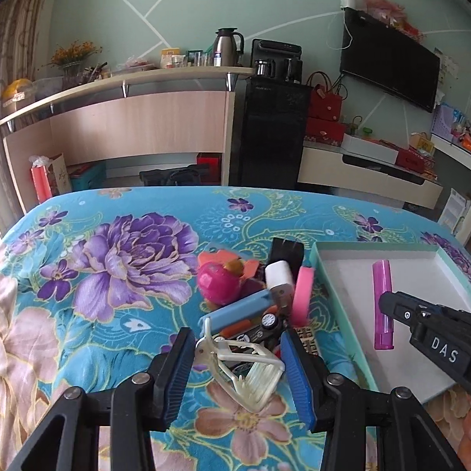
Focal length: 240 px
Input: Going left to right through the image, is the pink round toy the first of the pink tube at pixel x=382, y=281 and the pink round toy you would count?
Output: yes
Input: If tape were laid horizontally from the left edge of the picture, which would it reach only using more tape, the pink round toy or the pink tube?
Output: the pink tube
